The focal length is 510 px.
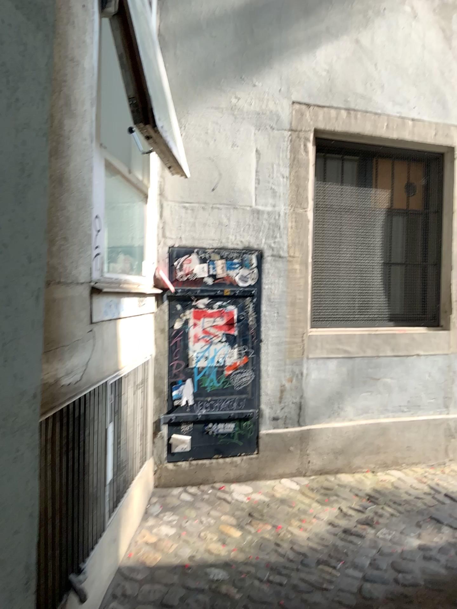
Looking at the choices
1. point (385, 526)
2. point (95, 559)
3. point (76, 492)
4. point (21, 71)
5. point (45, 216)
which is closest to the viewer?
point (21, 71)

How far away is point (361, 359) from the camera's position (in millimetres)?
3391

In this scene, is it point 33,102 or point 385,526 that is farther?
point 385,526

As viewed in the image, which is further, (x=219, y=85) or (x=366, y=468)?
(x=366, y=468)

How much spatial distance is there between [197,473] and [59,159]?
209cm

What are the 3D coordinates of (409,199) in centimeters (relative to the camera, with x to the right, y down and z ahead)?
(131, -75, 370)

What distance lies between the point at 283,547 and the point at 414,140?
8.79 feet

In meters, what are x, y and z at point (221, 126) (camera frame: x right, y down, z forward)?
(-0.05, -1.05, 3.01)

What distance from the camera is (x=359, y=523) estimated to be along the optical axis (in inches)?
105

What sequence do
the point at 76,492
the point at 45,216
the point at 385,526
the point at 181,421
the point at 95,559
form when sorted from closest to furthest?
the point at 45,216 < the point at 76,492 < the point at 95,559 < the point at 385,526 < the point at 181,421

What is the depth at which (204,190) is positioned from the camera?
2.99 meters

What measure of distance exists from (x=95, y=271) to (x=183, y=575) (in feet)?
4.38

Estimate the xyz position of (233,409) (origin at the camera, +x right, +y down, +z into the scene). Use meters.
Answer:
(0.02, 0.65, 3.09)

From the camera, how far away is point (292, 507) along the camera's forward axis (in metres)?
2.81

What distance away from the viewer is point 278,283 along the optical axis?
3.18 m

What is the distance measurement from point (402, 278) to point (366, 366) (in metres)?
0.69

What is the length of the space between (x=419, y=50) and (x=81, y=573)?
11.9 feet

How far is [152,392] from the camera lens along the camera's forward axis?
2.90 metres

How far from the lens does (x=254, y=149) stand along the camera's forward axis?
309 centimetres

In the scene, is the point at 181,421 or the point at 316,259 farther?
the point at 316,259

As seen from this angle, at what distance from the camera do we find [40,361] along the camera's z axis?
4.37 ft

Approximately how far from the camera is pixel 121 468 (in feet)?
7.37

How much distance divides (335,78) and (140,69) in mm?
1774
